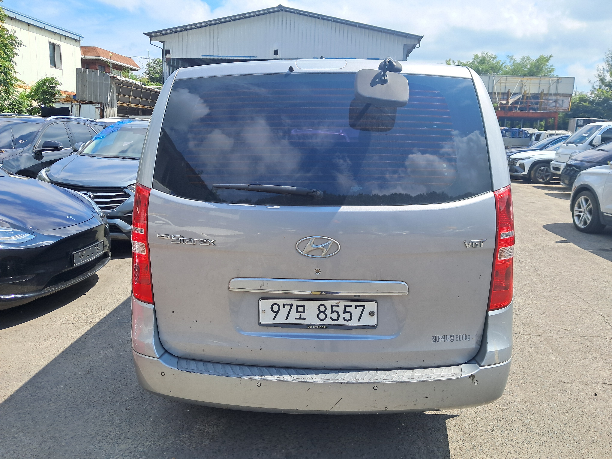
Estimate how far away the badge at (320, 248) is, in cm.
208.0
